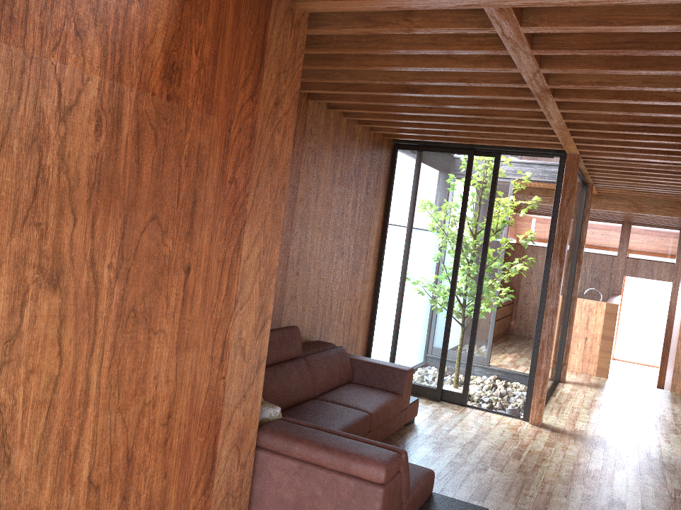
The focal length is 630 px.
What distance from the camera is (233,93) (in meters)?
2.16

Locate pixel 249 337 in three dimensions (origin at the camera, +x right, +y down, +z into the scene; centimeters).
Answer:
(-36, 33, 247)

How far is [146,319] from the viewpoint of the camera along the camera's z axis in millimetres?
1925

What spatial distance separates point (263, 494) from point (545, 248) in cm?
871

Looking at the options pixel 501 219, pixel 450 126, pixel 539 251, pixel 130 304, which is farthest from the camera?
pixel 539 251

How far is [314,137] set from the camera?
14.6ft

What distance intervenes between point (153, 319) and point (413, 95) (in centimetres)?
237

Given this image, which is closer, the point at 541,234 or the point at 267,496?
the point at 267,496

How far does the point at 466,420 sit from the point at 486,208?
6.02 ft

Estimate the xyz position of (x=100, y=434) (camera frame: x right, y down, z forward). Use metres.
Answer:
(-0.69, 0.52, 1.81)

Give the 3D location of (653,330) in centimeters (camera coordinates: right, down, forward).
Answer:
(590, 143, 1170)

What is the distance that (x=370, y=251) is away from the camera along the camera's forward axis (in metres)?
5.69

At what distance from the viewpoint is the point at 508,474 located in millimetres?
4043

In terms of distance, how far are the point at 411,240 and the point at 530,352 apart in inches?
160

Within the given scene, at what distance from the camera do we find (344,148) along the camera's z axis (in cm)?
492

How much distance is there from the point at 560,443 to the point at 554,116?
8.39 ft

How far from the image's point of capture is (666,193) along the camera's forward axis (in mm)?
7157

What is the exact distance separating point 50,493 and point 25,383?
1.11 feet

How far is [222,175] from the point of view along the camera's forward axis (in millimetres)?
2168

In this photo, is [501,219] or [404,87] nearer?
[404,87]

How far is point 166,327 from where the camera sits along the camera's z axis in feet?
6.60

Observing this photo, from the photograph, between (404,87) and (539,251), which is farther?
(539,251)

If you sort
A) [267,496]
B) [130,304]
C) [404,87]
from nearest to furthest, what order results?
1. [130,304]
2. [267,496]
3. [404,87]
